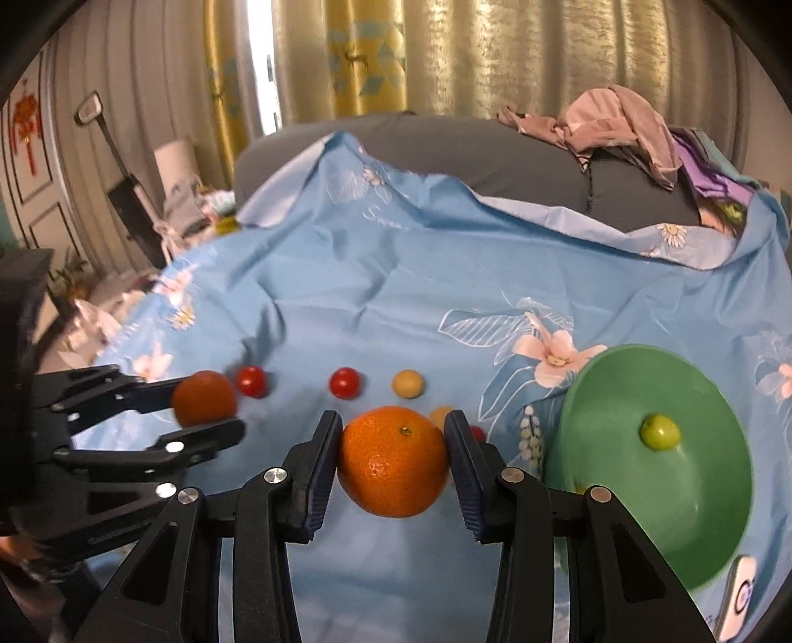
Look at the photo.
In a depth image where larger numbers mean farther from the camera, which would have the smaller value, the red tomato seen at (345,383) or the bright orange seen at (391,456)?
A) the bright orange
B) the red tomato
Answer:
A
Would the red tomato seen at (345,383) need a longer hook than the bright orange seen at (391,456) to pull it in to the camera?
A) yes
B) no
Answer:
A
